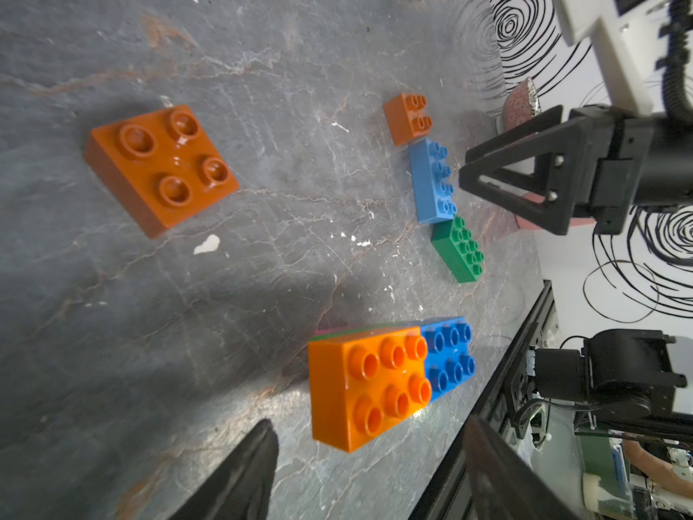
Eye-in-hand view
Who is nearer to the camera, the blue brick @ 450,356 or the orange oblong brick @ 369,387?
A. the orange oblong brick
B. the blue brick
A.
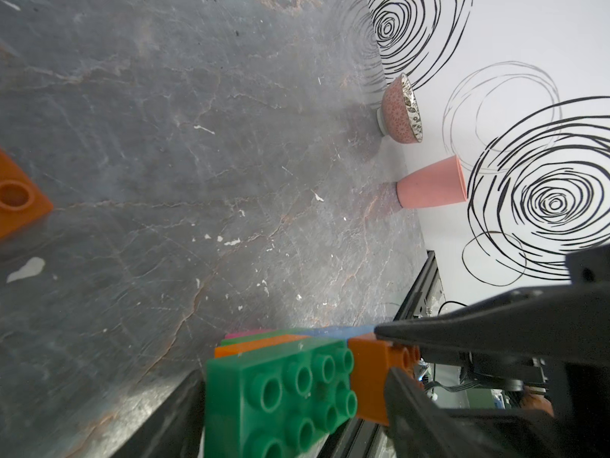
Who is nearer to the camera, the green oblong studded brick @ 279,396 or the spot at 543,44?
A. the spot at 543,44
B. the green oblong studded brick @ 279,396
B.
